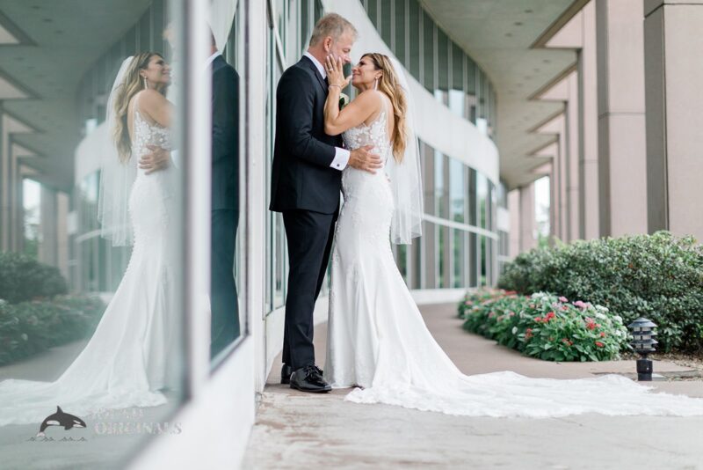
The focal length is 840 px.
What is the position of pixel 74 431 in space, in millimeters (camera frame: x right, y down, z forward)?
(-762, 540, 2318)

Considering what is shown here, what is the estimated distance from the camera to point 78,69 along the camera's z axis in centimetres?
250

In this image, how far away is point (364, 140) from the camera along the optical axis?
17.2 ft

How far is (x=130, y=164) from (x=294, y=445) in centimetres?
156

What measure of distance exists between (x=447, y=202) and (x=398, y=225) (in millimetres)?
15795

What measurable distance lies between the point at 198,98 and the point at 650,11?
10.0m

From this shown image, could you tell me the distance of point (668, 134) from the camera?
10188 mm

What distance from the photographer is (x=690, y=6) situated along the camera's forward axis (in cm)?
1040

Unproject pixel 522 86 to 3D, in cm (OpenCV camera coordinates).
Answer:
(529, -458, 2612)

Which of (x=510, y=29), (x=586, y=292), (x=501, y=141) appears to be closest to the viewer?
(x=586, y=292)

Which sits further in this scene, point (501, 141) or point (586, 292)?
point (501, 141)

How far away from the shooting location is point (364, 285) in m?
5.12

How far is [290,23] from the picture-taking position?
8789mm

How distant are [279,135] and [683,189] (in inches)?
269

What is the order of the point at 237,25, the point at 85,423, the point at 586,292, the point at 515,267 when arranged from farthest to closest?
the point at 515,267 > the point at 586,292 > the point at 237,25 > the point at 85,423

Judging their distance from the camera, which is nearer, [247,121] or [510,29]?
[247,121]

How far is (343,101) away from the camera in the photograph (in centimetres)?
546

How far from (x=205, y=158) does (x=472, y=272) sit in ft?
73.9

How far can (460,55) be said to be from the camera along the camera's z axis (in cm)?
2225

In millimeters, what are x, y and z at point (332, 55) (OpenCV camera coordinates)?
(-114, -1081, 5074)

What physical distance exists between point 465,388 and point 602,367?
7.79 ft

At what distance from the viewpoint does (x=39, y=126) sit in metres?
2.43
